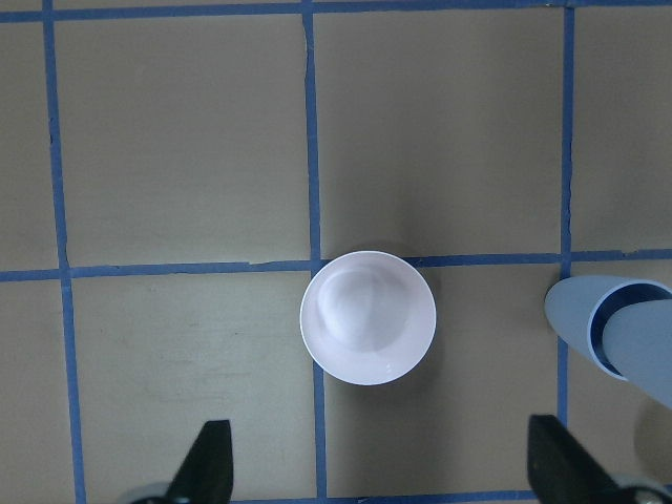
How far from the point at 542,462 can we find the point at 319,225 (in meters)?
0.350

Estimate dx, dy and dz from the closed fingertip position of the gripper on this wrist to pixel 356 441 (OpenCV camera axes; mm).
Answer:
(5, 129, 323)

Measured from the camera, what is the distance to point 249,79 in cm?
45.6

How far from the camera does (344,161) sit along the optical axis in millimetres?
462

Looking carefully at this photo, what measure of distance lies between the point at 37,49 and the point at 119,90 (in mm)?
84

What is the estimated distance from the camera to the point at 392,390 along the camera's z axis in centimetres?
48.0

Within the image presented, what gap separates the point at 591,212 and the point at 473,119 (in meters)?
0.145

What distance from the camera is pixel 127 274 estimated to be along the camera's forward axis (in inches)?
18.46

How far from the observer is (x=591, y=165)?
0.463 metres

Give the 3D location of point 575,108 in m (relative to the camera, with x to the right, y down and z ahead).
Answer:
(0.224, -0.137, 0.459)

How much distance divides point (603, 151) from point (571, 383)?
22.7 cm

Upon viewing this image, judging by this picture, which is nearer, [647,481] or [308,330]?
[308,330]

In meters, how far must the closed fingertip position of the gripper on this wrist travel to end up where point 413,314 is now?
0.300

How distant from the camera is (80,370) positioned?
47.6 centimetres

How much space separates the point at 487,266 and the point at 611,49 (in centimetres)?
23.3

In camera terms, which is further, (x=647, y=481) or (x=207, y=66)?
(x=647, y=481)

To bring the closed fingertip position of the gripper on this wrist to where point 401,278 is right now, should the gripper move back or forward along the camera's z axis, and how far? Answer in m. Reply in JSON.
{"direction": "forward", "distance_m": 0.290}

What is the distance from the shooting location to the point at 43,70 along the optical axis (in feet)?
1.487

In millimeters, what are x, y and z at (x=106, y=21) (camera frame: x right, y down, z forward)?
(-215, -216, 450)

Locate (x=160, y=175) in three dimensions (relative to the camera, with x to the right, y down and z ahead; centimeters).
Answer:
(-16.9, -7.4, 46.2)

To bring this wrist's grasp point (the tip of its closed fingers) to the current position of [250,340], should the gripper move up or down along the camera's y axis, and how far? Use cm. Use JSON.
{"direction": "down", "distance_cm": 2.7}

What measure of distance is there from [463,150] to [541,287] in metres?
0.152

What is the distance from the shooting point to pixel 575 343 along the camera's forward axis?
1.303ft

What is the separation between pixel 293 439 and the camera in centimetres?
48.3
